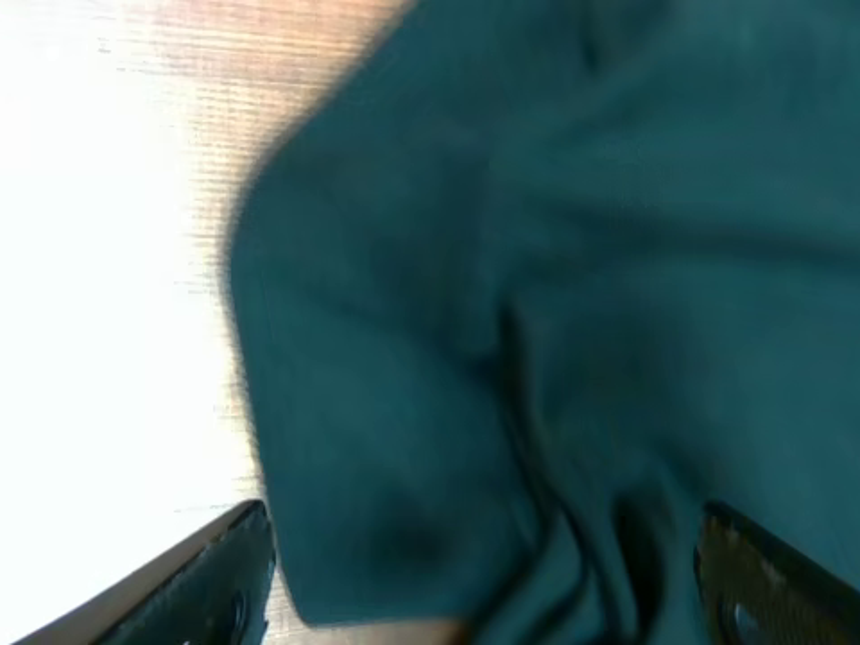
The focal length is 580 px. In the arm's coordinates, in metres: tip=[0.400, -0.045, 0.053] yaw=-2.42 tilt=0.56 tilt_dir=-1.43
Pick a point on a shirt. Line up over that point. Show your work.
Shirt: at (724, 251)
Spot straight below the gripper: (407, 448)
Offset right in the image ≈ 0.099 m
Offset up in the image ≈ 0.058 m
Image right, in the arm's axes = (cos(yaw), sin(yaw)) = (cos(-2.42), sin(-2.42)) = (-0.751, -0.661)
Image up, in the arm's axes = (-sin(yaw), cos(yaw)) = (0.661, -0.751)
Move = offset right × image right + offset up × image up = 0.099 × (-0.751, -0.661) + 0.058 × (0.661, -0.751) = (-0.036, -0.109) m
Target = tip + move = (0.400, -0.045) + (-0.036, -0.109) = (0.364, -0.154) m
Length of the move = √((-0.036)² + (-0.109)²) = 0.115 m
Lined up already (within 0.02 m)? 0.115 ≥ 0.02, so no
